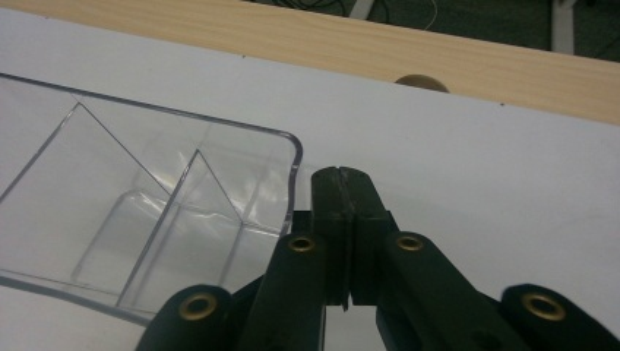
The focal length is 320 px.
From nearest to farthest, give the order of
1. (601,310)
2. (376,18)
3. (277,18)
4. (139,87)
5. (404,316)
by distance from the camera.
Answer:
1. (404,316)
2. (601,310)
3. (139,87)
4. (277,18)
5. (376,18)

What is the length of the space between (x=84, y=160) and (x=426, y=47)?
0.286 meters

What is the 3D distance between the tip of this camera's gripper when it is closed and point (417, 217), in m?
0.094

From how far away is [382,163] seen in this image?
0.205 m

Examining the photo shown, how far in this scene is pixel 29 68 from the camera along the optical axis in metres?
0.264

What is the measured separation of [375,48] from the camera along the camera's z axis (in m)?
0.284

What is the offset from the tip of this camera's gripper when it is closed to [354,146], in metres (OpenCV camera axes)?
(0.021, -0.025, 0.099)

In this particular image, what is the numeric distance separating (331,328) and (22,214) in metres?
0.203

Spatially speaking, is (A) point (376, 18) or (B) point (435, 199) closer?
(B) point (435, 199)

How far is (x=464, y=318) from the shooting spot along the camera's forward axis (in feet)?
0.166

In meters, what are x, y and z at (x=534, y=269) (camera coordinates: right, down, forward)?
(0.121, 0.051, 0.170)

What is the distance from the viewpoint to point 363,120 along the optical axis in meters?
0.221

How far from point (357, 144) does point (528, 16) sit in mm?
1438

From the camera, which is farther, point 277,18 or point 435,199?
point 277,18

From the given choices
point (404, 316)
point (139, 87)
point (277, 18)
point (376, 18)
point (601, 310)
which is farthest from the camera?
point (376, 18)

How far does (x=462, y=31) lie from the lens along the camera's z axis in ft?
3.958

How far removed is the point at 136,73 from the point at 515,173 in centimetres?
28.6

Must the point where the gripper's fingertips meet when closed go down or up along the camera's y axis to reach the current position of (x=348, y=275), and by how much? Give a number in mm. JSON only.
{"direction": "down", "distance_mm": 19}

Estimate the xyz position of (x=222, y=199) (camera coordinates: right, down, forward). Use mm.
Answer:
(-54, 15, 197)

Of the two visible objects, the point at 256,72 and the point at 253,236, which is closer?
the point at 253,236

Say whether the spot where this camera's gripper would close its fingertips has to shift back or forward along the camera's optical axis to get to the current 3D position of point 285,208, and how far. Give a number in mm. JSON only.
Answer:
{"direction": "forward", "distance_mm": 80}

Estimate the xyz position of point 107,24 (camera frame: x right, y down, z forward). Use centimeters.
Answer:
(-20.4, -15.2, 31.8)

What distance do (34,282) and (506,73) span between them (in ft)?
1.182

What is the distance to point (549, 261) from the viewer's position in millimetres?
171

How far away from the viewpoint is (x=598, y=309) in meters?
0.160

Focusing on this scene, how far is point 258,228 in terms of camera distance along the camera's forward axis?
18.7cm

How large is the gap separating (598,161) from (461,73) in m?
0.116
